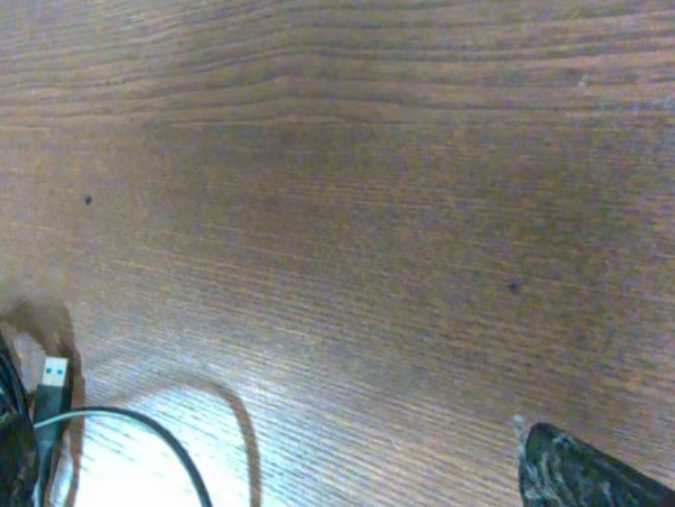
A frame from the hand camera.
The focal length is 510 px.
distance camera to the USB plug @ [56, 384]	0.222 m
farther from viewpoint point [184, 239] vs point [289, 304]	point [184, 239]
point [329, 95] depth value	0.176 m
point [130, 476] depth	0.200 m
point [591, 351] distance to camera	0.130 m
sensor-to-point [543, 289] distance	0.137 m
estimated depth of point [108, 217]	0.225 m
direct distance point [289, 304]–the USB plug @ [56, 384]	0.131 m
